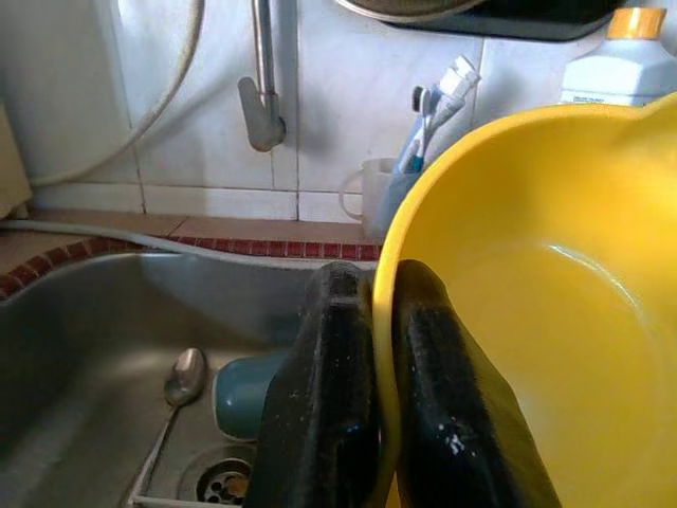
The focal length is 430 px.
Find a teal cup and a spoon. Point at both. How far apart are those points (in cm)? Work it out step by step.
Teal cup: at (249, 393), depth ≈ 38.6 cm
Spoon: at (185, 375), depth ≈ 47.2 cm
Difference across the image ≈ 8.9 cm
Depth difference = 47.2 - 38.6 = 8.6 cm
Distance = √(difference across the image² + depth difference²) = √(8.9² + 8.6²) = 12.4 cm
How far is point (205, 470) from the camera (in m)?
0.394
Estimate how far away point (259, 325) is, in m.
0.482
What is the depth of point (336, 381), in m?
0.062
